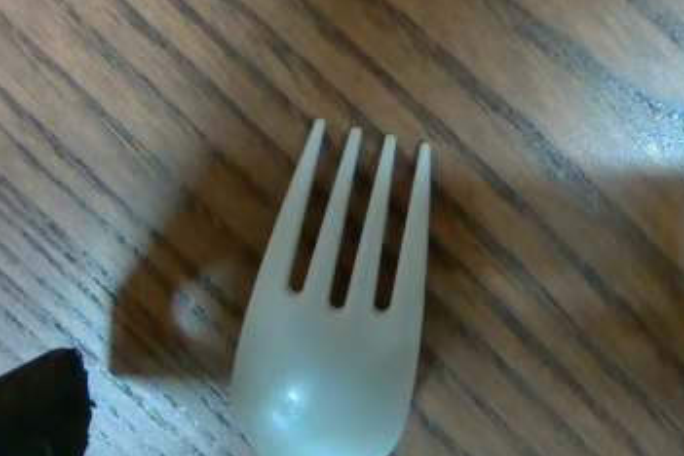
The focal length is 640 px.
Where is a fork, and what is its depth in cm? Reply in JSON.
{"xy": [326, 355], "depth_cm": 9.4}
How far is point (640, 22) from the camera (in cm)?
8.7
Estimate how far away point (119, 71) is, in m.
0.093
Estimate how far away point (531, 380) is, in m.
0.099
